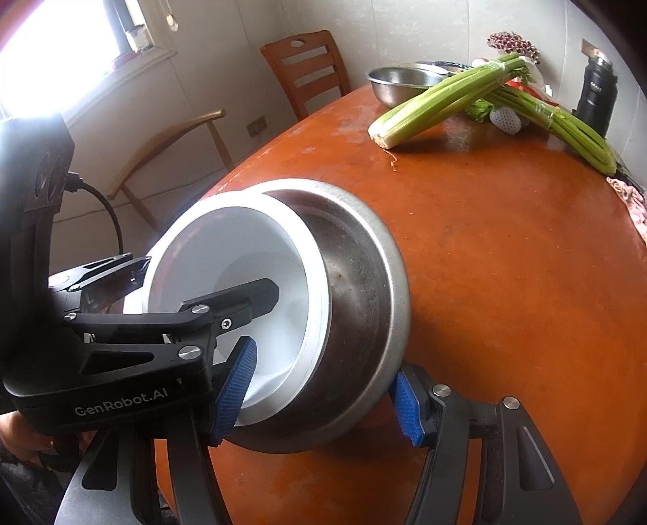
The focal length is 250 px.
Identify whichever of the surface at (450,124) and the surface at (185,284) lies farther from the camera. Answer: the surface at (450,124)
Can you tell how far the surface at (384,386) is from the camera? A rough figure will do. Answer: 92 mm
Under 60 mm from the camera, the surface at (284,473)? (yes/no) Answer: no
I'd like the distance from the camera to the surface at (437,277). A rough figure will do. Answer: 193 mm
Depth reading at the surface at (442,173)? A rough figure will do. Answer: 258 mm
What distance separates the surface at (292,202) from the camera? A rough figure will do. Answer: 137 mm
